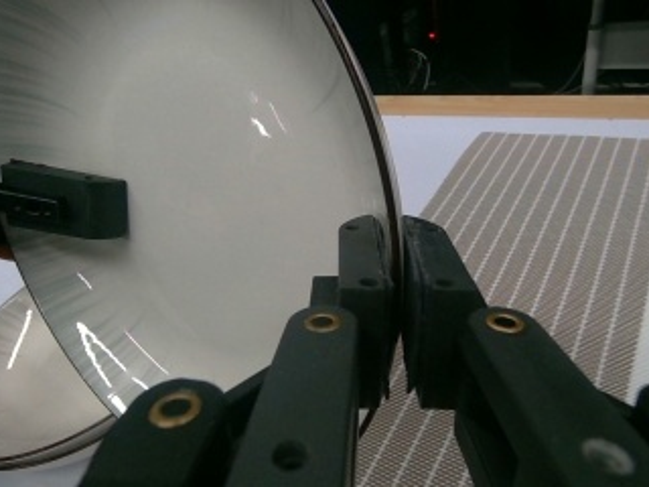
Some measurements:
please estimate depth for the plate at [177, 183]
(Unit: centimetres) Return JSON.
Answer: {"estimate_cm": 16.9}
